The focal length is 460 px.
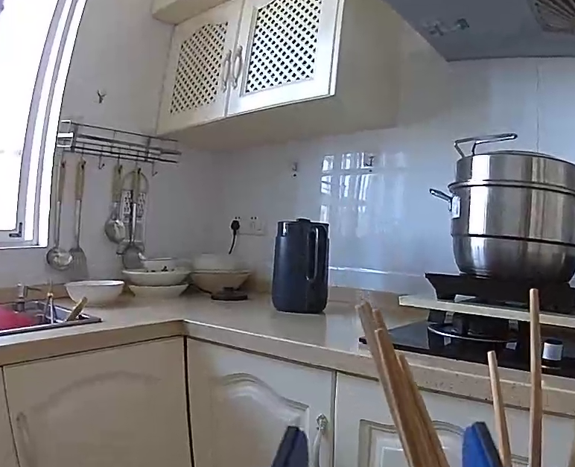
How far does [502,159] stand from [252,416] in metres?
0.705

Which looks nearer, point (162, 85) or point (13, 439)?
point (13, 439)

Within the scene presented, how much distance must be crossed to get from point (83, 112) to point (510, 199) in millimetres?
1287

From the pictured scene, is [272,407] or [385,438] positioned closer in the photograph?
[385,438]

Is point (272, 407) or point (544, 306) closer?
point (544, 306)

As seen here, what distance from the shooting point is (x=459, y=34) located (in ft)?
3.538

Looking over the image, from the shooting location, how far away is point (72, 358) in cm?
78.9

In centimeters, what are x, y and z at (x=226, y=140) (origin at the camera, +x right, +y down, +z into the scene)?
(-22.8, -33.9, 163.7)

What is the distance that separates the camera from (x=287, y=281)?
1.150 metres

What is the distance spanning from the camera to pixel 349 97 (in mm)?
1160

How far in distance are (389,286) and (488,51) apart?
759 millimetres

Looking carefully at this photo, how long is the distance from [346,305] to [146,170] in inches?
33.39

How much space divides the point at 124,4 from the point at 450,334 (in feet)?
4.987

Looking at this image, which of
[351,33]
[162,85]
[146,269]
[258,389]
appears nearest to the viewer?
[258,389]

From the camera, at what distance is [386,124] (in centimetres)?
135.2

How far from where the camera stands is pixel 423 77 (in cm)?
130.1

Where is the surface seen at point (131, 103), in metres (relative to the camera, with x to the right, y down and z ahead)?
(-0.556, -0.468, 1.507)

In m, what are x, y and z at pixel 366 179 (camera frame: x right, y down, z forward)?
(0.241, -0.170, 1.413)

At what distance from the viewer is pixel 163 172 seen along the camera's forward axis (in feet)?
5.302

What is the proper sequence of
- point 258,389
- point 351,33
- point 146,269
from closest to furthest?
point 258,389 < point 351,33 < point 146,269

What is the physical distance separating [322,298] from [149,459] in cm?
58.1

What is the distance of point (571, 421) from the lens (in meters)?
0.493

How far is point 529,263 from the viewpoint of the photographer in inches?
29.50
